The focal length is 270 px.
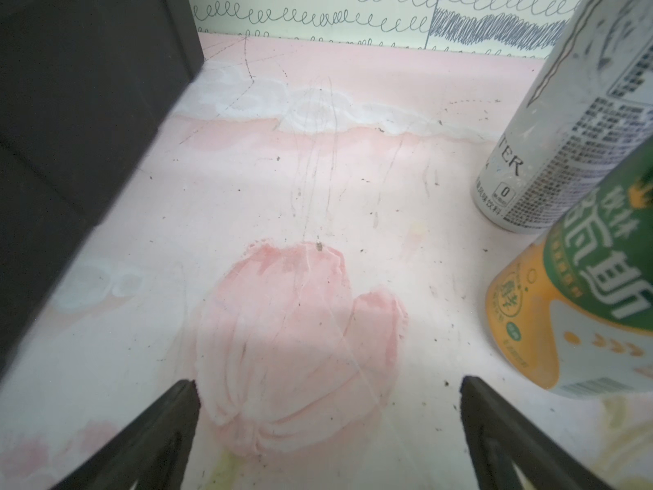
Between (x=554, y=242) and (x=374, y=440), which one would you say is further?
(x=374, y=440)

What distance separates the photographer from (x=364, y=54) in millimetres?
319

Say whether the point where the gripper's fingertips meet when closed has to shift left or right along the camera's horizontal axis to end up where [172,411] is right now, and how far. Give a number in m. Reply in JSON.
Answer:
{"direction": "left", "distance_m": 0.046}

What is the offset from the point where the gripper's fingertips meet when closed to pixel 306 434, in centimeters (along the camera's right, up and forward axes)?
(-1.0, -3.2, 3.0)

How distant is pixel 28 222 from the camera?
139 mm

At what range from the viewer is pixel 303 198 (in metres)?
0.201

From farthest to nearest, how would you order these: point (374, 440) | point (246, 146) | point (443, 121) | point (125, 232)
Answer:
point (443, 121) > point (246, 146) > point (125, 232) > point (374, 440)

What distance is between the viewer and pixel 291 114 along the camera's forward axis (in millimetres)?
254

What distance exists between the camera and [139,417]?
0.076 m

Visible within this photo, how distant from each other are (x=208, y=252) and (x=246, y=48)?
264 millimetres

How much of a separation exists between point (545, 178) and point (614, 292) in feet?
0.281

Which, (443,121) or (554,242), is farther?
(443,121)

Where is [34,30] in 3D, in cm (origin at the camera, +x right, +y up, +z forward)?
(-13.6, 9.3, 12.6)

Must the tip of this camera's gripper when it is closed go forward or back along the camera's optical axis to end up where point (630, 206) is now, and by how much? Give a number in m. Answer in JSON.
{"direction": "back", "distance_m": 0.018}

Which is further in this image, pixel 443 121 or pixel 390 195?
pixel 443 121

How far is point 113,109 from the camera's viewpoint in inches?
7.09

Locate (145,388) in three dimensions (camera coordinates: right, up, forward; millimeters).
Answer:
(-88, -65, 136)

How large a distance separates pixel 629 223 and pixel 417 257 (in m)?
0.103

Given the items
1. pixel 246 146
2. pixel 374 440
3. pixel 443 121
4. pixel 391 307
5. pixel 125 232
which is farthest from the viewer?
pixel 443 121

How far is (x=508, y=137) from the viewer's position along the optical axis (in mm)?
160

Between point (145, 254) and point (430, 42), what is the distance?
40.0cm

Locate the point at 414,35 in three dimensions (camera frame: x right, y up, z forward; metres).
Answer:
(0.114, 0.255, 0.352)

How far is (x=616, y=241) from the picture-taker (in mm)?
81

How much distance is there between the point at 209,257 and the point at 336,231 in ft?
0.272

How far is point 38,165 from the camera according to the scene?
13.8 cm

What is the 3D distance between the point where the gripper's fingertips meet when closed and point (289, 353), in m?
0.053

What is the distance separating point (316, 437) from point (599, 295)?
0.120 m
